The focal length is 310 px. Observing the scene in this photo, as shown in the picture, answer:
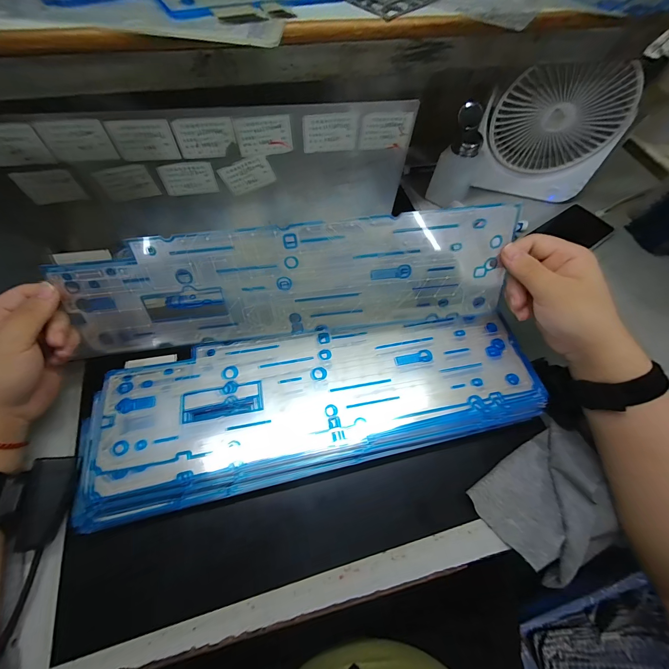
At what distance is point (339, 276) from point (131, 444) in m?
0.240

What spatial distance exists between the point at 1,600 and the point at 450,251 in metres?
0.472

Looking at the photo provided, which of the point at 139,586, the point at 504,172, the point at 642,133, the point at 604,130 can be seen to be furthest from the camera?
the point at 642,133

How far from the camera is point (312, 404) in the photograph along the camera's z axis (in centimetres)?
29.4

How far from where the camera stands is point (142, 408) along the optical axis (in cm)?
28.6

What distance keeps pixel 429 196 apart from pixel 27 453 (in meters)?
0.595

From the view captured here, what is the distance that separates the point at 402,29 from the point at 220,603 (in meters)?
0.474

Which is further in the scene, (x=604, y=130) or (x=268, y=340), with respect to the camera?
(x=604, y=130)

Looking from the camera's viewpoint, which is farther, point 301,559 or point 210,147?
point 210,147

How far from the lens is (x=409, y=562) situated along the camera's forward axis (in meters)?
0.272

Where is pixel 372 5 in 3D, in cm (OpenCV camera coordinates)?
(2.9, -24.9, 23.1)

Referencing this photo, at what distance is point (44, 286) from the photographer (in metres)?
0.267

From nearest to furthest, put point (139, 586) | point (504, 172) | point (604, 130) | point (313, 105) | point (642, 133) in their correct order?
1. point (139, 586)
2. point (313, 105)
3. point (604, 130)
4. point (504, 172)
5. point (642, 133)

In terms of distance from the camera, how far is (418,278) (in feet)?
0.965

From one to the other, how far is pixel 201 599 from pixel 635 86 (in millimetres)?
720

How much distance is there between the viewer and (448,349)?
328 millimetres

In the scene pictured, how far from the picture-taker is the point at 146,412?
285mm

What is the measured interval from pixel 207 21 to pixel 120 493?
0.355 m

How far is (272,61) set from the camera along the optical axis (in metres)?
0.232

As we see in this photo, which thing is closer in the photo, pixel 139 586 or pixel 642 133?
pixel 139 586

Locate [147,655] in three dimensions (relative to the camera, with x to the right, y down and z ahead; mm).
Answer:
(-145, 250, 237)

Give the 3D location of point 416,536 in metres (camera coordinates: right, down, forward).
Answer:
(0.075, 0.185, 0.280)

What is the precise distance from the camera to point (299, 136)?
340mm
